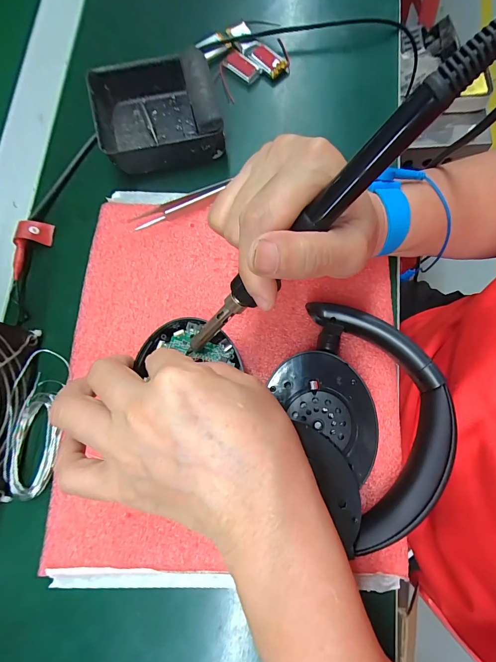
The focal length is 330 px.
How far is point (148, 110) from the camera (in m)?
0.244
